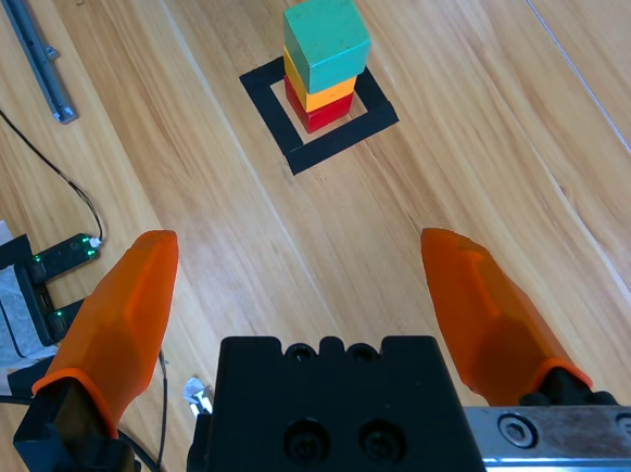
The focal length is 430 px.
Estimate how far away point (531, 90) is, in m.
0.362
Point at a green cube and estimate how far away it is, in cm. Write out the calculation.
Pixel: (325, 32)
Opposite edges: (291, 55), (364, 23)
Apparent size = sqrt((364 - 291)^2 + (55 - 23)^2) = 80 px
Physical size ≈ 4.9 cm
Depth = focal length * physical size / apparent size = 430 * 4.9 / 80 = 26.3 cm
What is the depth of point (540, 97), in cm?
36.1
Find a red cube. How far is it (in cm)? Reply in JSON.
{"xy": [338, 109], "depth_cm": 34.5}
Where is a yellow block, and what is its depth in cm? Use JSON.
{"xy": [311, 102], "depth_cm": 31.0}
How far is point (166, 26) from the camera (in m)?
0.384
